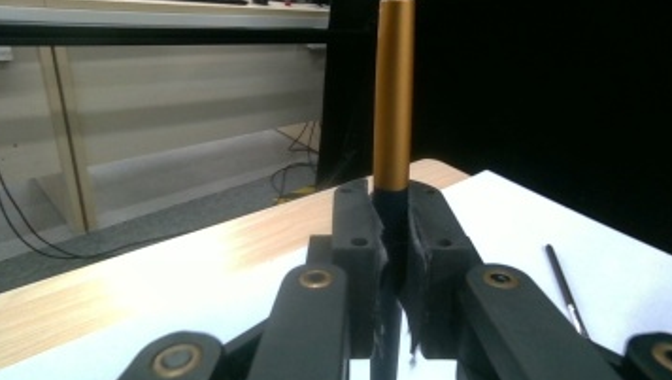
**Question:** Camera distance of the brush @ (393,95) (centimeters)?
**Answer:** 8.9

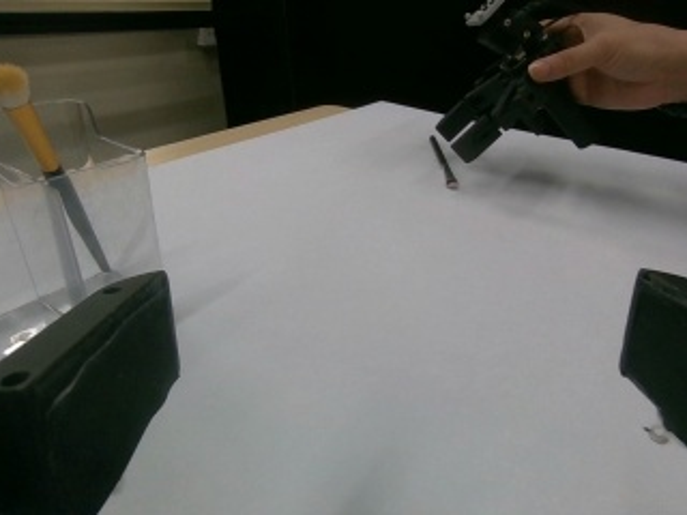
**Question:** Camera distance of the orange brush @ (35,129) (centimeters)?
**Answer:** 16.4

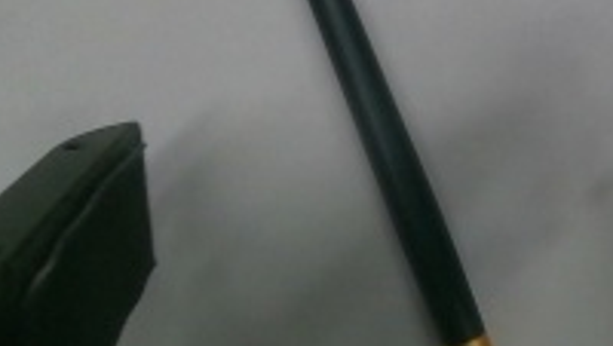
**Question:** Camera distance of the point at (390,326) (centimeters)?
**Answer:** 13.4

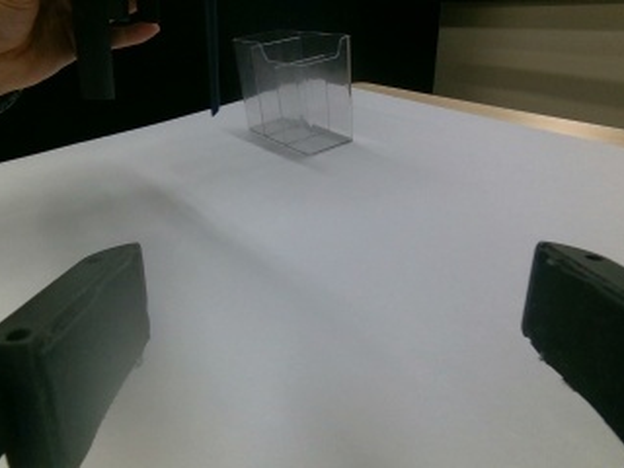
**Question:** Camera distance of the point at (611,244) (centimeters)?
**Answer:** 25.0

